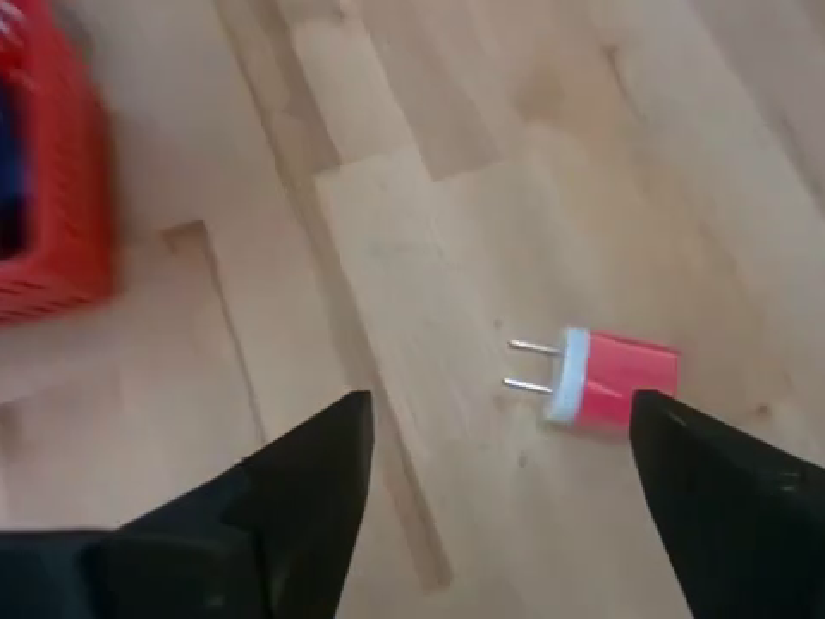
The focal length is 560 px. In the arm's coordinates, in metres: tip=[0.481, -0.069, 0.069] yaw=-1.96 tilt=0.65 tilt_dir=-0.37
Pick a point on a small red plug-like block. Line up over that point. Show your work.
Small red plug-like block: at (612, 367)
Where the gripper would land: (488, 445)
Offset right in the picture: about 0.038 m
Offset up in the picture: about 0.021 m
Picture right, in the arm's axes = (cos(yaw), sin(yaw)) = (cos(-1.96), sin(-1.96)) = (-0.379, -0.925)
Picture up, in the arm's axes = (-sin(yaw), cos(yaw)) = (0.925, -0.379)
Move = offset right * picture right + offset up * picture up = 0.038 * (-0.379, -0.925) + 0.021 * (0.925, -0.379) = (0.005, -0.043) m
Goal = tip + move = (0.481, -0.069) + (0.005, -0.043) = (0.486, -0.112) m
Length of the move = sqrt(0.005^2 + (-0.043)^2) = 0.043 m
Lined up already (within 0.02 m)? 0.043 >= 0.02, so no
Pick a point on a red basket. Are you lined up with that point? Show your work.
Red basket: at (55, 277)
Where the gripper would land: (488, 445)
Offset right in the picture: about -0.127 m
Offset up in the picture: about 0.044 m
Picture right, in the arm's axes = (cos(yaw), sin(yaw)) = (cos(-1.96), sin(-1.96)) = (-0.379, -0.925)
Picture up, in the arm's axes = (-sin(yaw), cos(yaw)) = (0.925, -0.379)
Move = offset right * picture right + offset up * picture up = -0.127 * (-0.379, -0.925) + 0.044 * (0.925, -0.379) = (0.089, 0.101) m
Goal = tip + move = (0.481, -0.069) + (0.089, 0.101) = (0.570, 0.032) m
Length of the move = sqrt(0.089^2 + 0.101^2) = 0.135 m
Lined up (within 0.02 m)? 0.135 >= 0.02, so no
